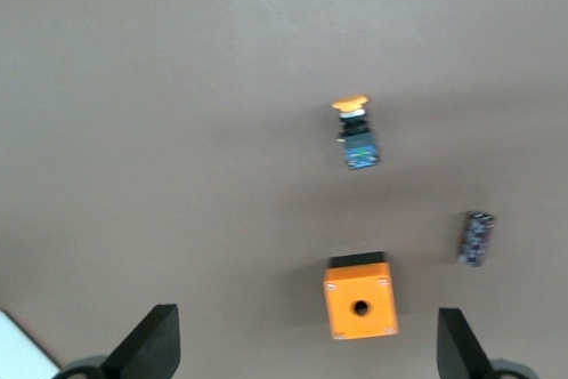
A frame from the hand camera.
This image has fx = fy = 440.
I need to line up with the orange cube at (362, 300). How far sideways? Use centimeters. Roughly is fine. right by 4
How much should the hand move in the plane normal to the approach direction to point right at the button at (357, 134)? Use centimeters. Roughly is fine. right by 3 and up by 5
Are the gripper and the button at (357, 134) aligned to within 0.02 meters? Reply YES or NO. NO
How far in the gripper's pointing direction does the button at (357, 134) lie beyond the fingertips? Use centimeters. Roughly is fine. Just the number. 35
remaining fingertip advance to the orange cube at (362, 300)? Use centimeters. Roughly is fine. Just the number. 34
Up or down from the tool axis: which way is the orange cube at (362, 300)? down
